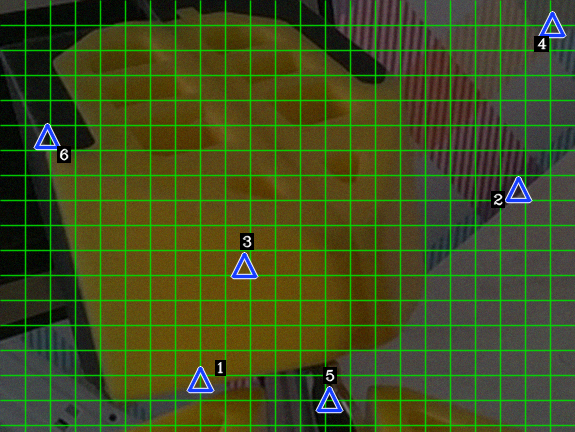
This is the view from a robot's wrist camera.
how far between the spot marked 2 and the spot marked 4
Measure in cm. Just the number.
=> 19
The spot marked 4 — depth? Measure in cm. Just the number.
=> 73
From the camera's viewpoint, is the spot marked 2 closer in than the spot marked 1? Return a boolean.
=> false
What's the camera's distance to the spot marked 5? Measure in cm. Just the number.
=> 10
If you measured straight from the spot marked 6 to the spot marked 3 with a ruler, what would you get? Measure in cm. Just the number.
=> 3
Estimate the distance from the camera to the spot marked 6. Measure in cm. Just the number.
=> 9
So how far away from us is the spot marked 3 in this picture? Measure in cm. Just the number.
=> 8
